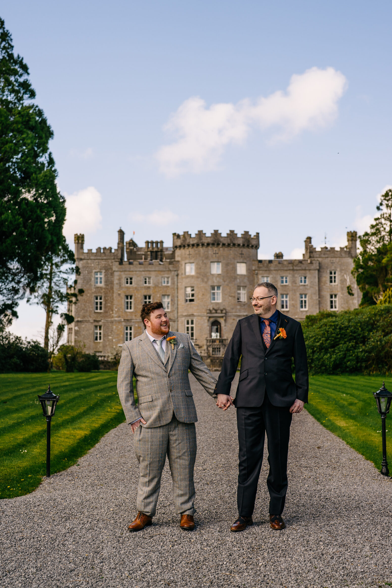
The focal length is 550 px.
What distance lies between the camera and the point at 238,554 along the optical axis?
400 centimetres

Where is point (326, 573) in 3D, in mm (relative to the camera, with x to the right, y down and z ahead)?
(880, 1879, 3705)

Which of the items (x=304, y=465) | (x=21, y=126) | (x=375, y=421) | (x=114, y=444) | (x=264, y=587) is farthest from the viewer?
(x=21, y=126)

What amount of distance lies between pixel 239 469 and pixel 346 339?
17.8 meters

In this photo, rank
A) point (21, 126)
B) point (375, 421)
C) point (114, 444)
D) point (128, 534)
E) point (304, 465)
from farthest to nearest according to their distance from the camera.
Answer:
1. point (21, 126)
2. point (375, 421)
3. point (114, 444)
4. point (304, 465)
5. point (128, 534)

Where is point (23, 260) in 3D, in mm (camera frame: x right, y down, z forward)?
(-6190, -1204, 19653)

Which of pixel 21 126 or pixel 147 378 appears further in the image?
pixel 21 126

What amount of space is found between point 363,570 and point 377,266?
29.2m

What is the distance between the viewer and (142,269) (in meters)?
45.5

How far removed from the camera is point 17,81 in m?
21.5

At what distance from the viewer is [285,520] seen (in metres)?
4.73

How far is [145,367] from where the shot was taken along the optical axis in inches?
185

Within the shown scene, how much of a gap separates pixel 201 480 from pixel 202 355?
34.3m

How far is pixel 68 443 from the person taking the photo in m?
8.44

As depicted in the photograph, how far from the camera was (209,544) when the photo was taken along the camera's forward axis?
13.7 ft

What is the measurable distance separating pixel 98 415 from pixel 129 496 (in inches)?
228

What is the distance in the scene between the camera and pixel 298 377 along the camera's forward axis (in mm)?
4618

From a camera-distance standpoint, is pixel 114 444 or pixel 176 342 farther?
pixel 114 444

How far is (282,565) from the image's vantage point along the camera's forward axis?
3.83m

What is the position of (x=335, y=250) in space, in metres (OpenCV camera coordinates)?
(11.57, -3.58, 45.27)

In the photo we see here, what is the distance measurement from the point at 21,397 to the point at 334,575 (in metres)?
10.7

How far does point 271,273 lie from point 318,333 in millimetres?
23201
